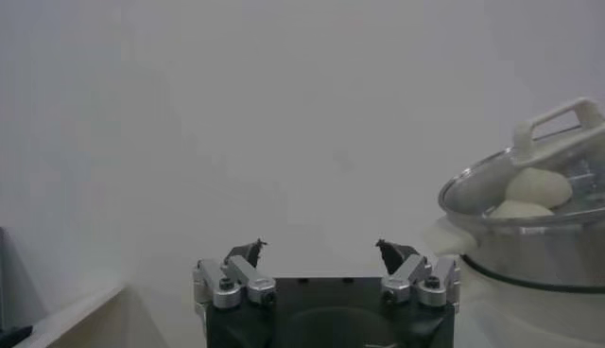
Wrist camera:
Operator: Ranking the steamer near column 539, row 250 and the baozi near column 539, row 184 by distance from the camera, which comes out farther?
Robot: baozi
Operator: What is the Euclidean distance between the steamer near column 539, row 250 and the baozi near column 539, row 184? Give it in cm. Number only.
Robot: 17.5
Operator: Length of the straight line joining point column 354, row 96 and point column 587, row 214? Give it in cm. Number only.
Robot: 40.3
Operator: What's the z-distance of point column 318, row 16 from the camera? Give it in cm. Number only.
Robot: 56.1
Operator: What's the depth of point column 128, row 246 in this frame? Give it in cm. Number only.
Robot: 63.6
